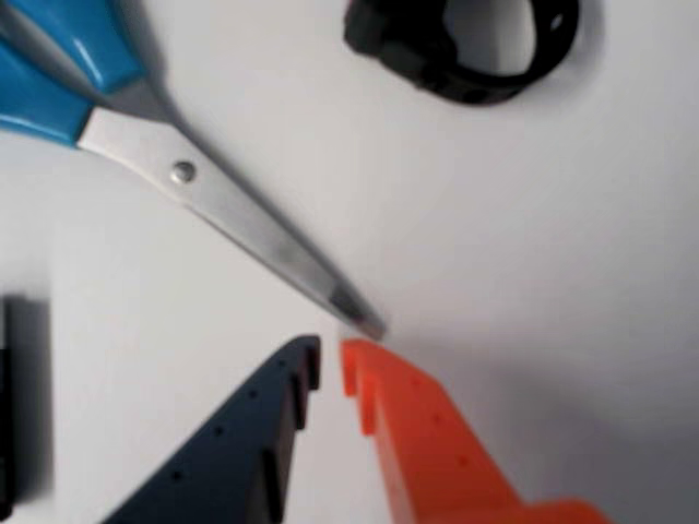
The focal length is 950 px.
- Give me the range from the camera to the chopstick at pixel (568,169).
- I don't see a chopstick.
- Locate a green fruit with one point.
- No green fruit in view, so I can't say.
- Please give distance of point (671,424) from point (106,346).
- They're about 12.6 centimeters apart.
